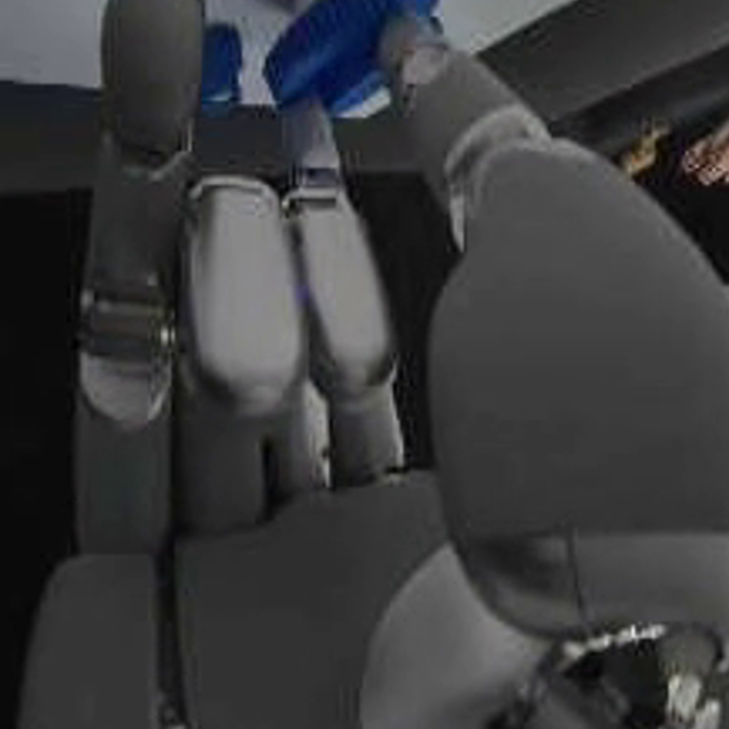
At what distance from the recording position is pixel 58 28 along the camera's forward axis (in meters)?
0.10

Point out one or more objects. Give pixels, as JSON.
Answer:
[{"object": "blue gear", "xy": [351, 45]}]

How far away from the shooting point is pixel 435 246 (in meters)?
1.32

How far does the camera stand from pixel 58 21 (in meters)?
0.10

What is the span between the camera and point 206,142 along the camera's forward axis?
253 millimetres

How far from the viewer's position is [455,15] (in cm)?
18.1

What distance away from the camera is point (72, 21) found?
10.2 cm

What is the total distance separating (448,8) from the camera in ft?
0.57
